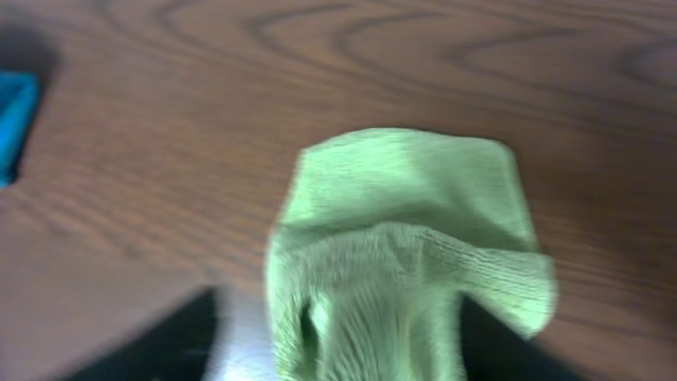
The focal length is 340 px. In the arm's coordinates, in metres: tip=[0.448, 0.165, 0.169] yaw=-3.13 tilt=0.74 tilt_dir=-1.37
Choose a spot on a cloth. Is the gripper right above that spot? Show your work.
Cloth: at (17, 126)
Going straight down, the gripper lands at: (374, 301)
Offset right in the picture ≈ -0.349 m
Offset up in the picture ≈ 0.162 m
Picture right, in the arm's axes = (cos(yaw), sin(yaw)) = (cos(-3.13), sin(-3.13)) = (-1.000, -0.012)
Picture up, in the arm's axes = (-sin(yaw), cos(yaw)) = (0.012, -1.000)
Move = offset right × picture right + offset up × picture up = -0.349 × (-1.000, -0.012) + 0.162 × (0.012, -1.000) = (0.351, -0.158) m
Goal = tip + move = (0.448, 0.165) + (0.351, -0.158) = (0.799, 0.007) m
Distance to move = √(0.351² + (-0.158)²) = 0.385 m
Lined up (within 0.02 m)? 0.385 ≥ 0.02, so no
